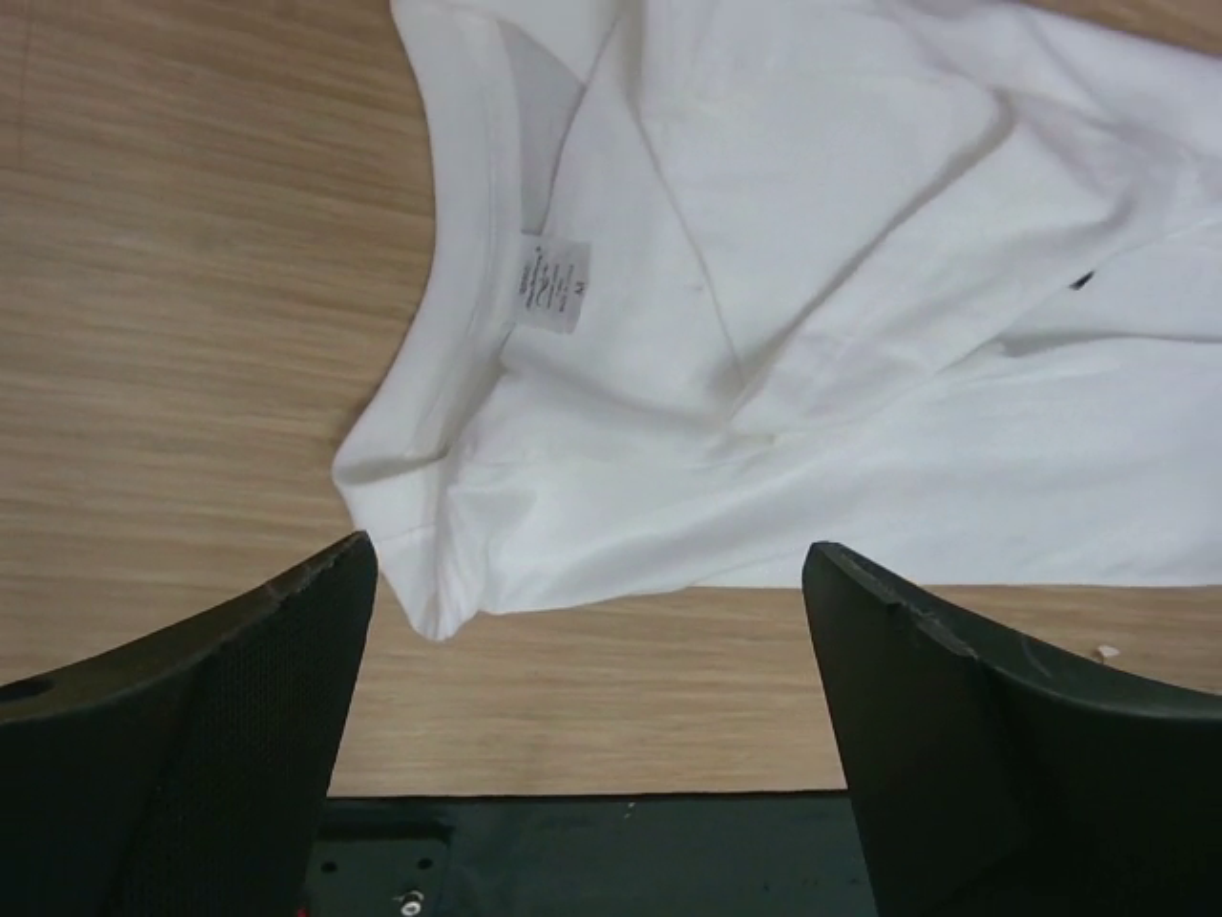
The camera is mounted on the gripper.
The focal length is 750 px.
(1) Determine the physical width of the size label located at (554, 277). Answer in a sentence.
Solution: Measured across, the size label located at (554, 277) comes to 2.4 cm.
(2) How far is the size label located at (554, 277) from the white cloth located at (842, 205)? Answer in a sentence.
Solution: A string stretched from the size label located at (554, 277) to the white cloth located at (842, 205) would measure 11.0 cm.
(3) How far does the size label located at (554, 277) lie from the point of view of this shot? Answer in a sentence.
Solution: From where the picture was taken, the size label located at (554, 277) is about 25.8 cm away.
